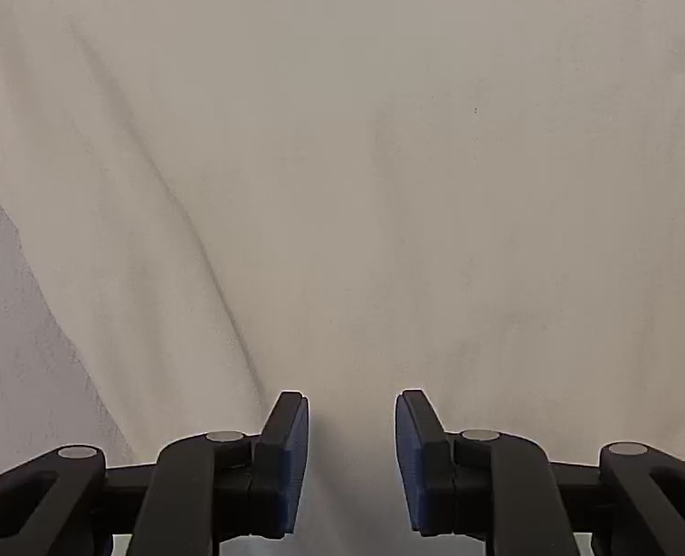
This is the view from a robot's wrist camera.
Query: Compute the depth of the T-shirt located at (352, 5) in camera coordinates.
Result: 219 mm
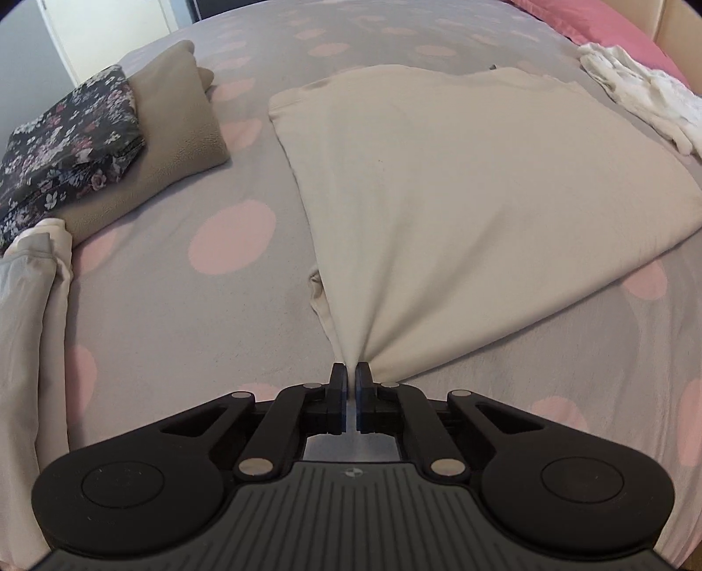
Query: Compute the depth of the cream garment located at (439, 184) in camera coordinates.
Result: 213 mm
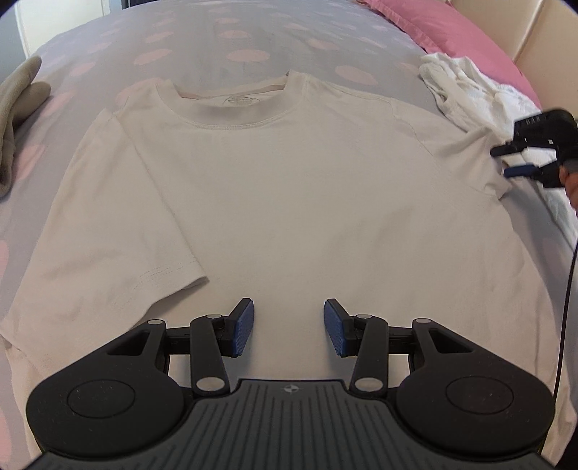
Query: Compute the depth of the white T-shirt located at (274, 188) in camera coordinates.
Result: 208 mm
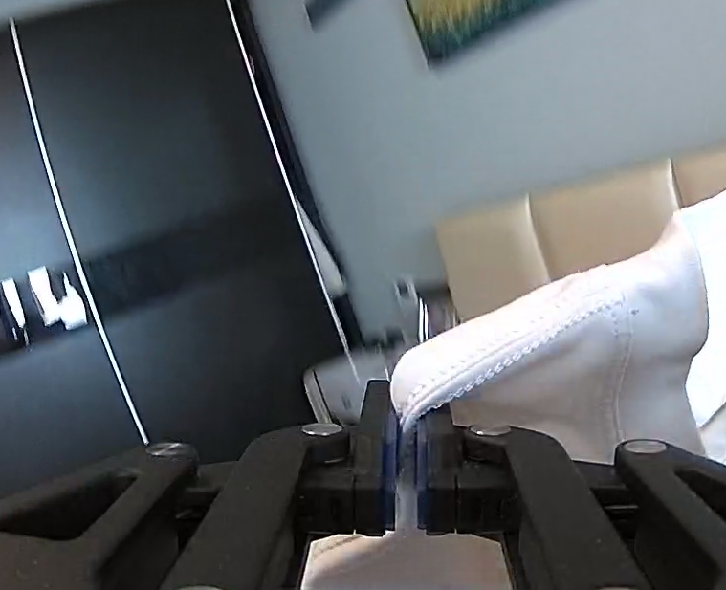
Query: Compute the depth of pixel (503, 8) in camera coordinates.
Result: 1651 mm
